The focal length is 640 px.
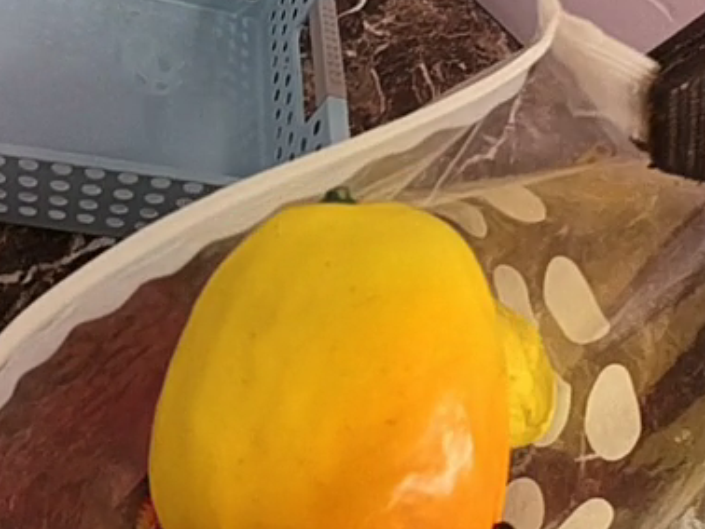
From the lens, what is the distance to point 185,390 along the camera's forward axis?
0.085 meters

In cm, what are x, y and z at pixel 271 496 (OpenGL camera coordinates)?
(-1.0, -2.9, -7.7)

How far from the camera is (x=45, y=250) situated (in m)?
0.302

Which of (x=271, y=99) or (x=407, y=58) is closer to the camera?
(x=271, y=99)

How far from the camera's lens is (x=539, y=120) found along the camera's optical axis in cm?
10.1

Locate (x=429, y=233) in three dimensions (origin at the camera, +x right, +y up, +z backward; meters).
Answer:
(0.011, 0.004, -0.093)

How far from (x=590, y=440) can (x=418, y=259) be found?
0.398ft

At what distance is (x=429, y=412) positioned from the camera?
0.080 meters

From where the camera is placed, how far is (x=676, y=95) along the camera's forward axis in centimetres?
8.5

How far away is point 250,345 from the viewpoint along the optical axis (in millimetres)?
83

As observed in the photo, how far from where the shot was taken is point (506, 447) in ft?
0.290

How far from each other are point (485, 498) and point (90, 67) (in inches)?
14.10

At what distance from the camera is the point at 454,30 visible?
54.4 cm

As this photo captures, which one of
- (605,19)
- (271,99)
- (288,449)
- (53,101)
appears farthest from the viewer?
(605,19)

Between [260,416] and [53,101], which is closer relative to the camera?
[260,416]

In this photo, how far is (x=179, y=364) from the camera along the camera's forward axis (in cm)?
8.8

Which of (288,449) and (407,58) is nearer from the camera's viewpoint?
(288,449)

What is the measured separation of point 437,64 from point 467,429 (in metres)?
0.470

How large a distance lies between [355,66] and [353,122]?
5.7 cm

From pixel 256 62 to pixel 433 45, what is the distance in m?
0.178

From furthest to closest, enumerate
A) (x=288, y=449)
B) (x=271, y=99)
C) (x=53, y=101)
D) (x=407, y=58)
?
1. (x=407, y=58)
2. (x=271, y=99)
3. (x=53, y=101)
4. (x=288, y=449)

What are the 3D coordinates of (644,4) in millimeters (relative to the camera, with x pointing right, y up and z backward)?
(289, 248, -546)

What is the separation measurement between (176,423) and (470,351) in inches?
1.63
